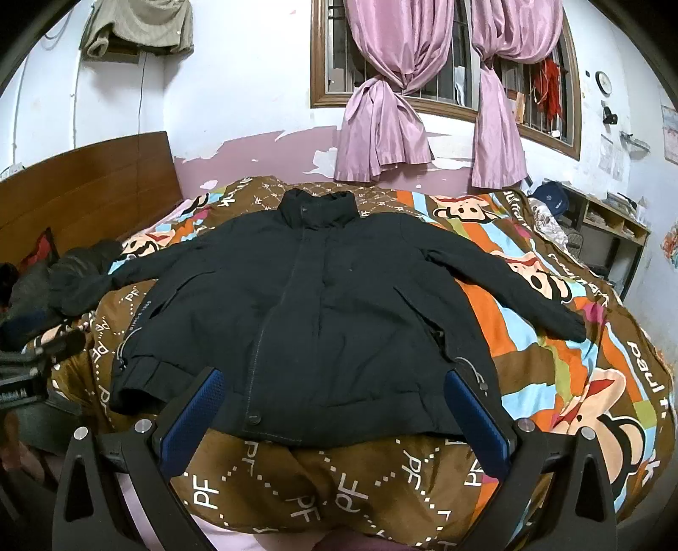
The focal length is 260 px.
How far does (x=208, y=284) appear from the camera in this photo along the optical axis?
30.2 cm

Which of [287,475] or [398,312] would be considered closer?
[287,475]

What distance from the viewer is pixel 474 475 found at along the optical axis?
0.591 ft

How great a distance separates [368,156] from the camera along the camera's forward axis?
1145 millimetres

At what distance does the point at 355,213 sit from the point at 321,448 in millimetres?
609

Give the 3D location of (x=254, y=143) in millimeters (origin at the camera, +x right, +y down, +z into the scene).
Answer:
(-438, -827, 1200)

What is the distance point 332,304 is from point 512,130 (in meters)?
1.483

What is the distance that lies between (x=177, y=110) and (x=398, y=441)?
1.766 metres

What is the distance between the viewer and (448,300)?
1.148ft

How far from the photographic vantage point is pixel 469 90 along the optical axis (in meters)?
0.967

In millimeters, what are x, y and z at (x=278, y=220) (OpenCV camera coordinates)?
(-148, -196, 657)

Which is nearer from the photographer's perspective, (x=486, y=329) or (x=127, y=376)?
(x=127, y=376)

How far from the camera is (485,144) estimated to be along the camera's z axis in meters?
1.049

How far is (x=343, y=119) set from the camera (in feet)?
3.562

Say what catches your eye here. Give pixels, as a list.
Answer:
- shelf (609, 229)

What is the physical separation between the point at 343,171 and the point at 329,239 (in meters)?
0.817

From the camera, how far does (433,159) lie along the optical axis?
1179mm

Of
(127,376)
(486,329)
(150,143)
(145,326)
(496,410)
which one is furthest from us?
(150,143)
